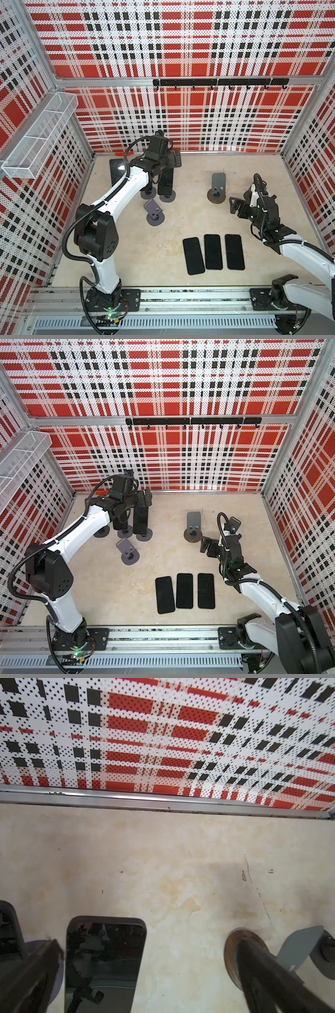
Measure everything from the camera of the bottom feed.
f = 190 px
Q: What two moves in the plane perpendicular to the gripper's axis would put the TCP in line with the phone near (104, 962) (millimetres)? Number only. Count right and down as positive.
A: [-39, 87]
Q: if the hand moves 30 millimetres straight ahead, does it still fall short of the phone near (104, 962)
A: Yes.
